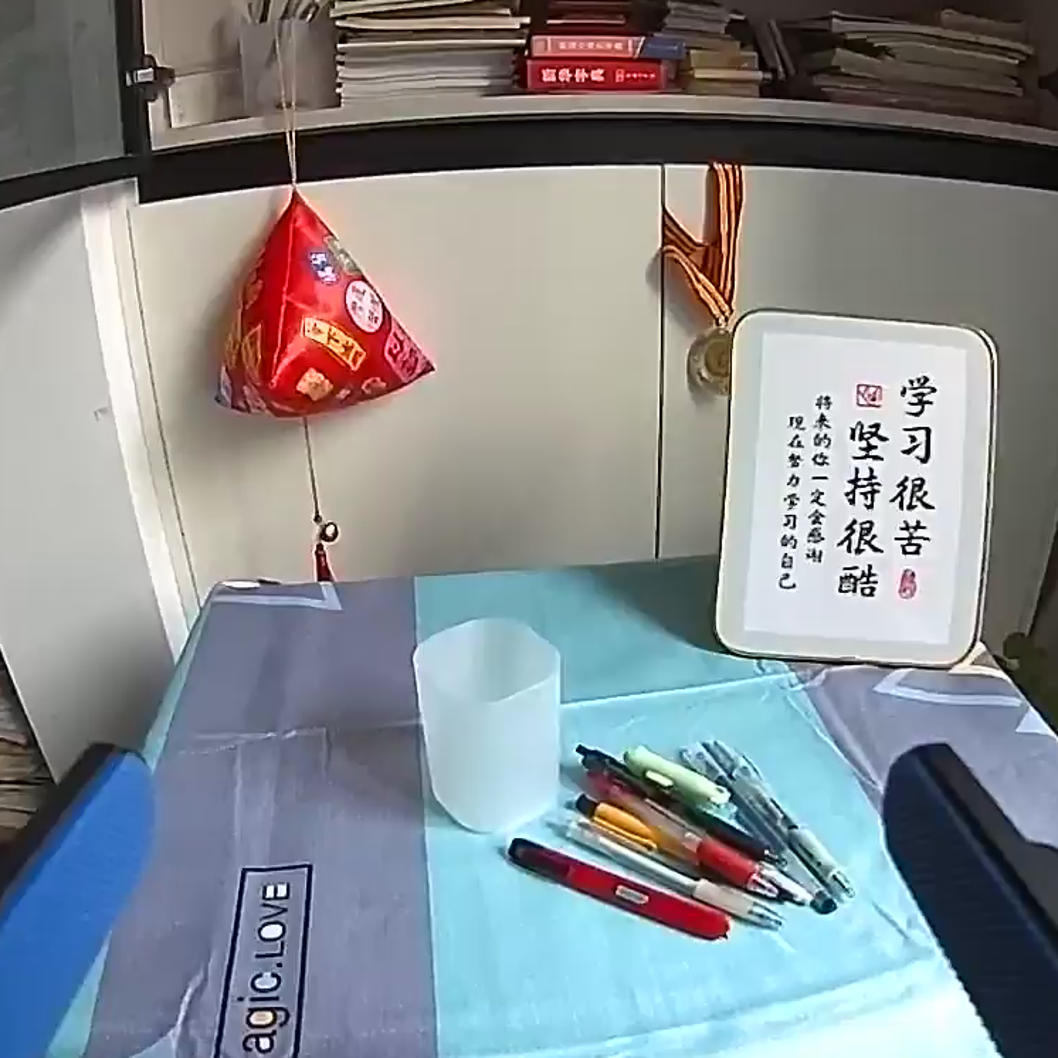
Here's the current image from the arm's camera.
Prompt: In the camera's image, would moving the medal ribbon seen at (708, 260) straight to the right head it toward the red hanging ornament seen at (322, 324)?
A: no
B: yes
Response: A

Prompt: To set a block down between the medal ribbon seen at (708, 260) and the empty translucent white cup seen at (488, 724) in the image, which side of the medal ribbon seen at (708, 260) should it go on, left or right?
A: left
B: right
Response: A

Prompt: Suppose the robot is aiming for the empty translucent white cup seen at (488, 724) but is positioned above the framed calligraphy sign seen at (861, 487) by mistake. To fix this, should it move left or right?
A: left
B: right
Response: A

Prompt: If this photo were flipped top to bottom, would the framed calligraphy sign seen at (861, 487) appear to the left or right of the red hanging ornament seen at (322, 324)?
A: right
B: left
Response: A

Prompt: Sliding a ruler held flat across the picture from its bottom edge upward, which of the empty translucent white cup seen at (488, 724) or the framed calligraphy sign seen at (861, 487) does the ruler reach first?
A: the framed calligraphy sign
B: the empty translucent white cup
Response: B

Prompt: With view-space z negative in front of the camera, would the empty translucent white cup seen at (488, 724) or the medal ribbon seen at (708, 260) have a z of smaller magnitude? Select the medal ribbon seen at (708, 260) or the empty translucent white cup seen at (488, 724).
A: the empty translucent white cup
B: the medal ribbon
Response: A

